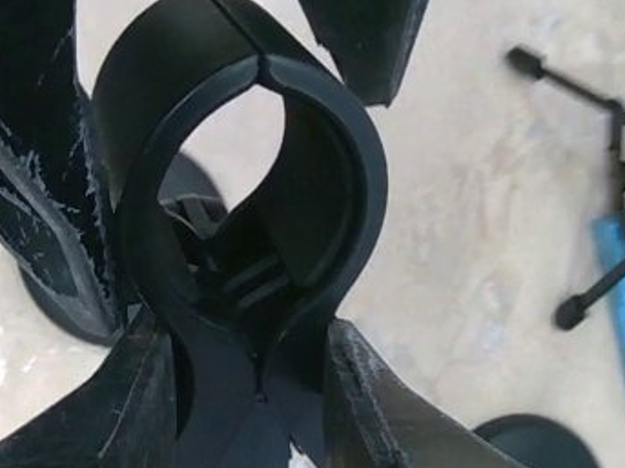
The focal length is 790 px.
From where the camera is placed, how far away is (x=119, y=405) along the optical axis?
0.317 feet

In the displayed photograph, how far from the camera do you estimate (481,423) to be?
0.471 meters

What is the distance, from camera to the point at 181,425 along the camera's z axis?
137 mm

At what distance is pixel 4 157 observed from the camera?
3.62 inches

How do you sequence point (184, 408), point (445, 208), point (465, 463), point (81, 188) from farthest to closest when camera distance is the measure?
point (445, 208) → point (184, 408) → point (81, 188) → point (465, 463)

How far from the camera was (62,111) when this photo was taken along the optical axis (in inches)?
3.67

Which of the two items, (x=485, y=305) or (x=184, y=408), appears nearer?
(x=184, y=408)

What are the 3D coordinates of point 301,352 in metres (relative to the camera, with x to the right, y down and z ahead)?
(-0.002, 0.021, 0.137)

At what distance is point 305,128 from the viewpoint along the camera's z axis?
13.4cm

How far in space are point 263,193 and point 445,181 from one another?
31.9 centimetres

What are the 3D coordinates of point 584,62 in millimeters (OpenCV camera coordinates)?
(157, -100, 472)

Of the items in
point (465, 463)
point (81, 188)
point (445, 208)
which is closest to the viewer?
point (465, 463)

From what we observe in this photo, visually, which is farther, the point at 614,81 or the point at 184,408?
the point at 614,81

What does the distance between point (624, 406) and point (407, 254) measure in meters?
0.171

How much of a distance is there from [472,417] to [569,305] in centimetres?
8.6

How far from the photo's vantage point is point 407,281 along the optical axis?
0.454m

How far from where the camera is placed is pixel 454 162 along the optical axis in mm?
456

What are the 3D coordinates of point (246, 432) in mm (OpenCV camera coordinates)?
(-12, 37, 145)

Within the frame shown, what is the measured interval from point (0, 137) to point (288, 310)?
62mm

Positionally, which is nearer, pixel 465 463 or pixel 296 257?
pixel 465 463

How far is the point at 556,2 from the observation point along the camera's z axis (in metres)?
0.465

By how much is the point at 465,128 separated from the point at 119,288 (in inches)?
13.98

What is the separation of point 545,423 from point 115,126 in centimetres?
40.6
